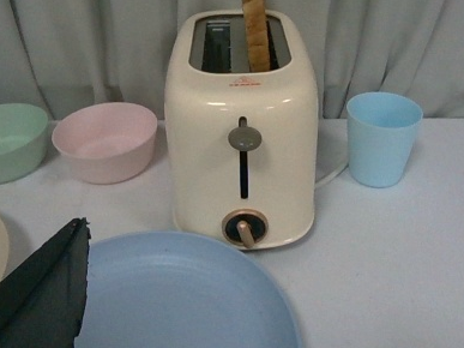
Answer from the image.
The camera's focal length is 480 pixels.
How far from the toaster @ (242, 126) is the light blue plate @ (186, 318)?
159 mm
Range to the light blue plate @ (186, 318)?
376 mm
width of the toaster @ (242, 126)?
122 mm
